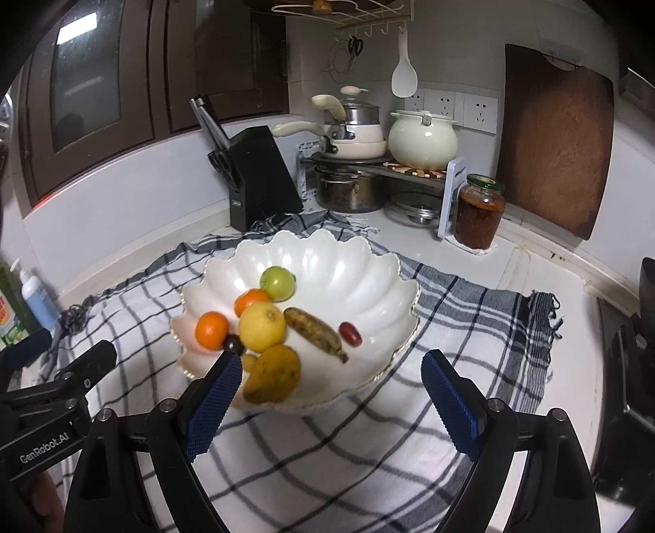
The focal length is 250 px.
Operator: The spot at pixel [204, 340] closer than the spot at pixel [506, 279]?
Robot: Yes
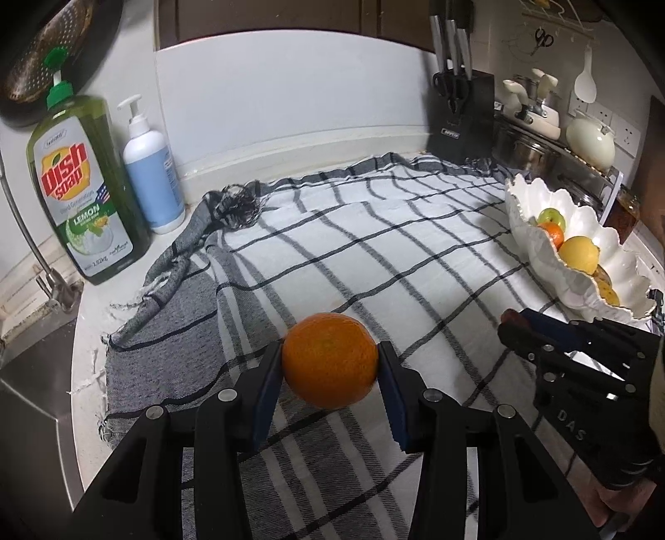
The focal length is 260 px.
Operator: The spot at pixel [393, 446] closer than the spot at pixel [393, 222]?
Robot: Yes
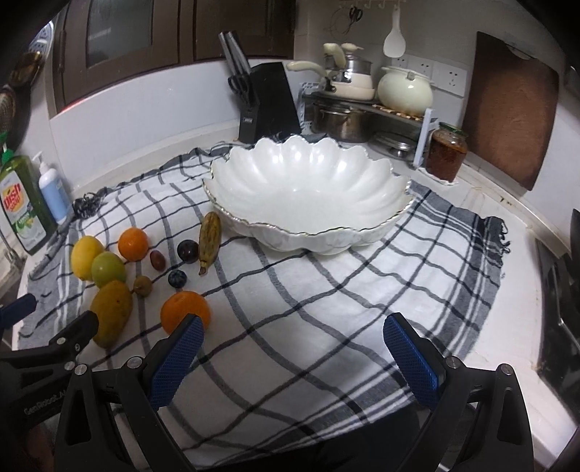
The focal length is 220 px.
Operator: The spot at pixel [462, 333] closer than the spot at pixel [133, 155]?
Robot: Yes
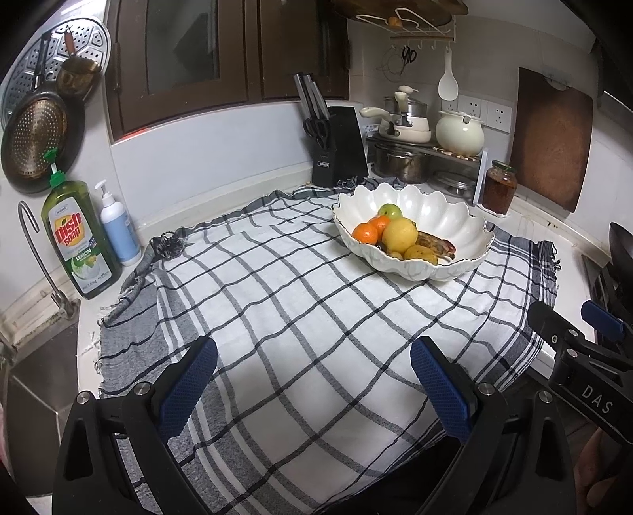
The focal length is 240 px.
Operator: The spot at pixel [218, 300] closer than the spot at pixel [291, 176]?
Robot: Yes
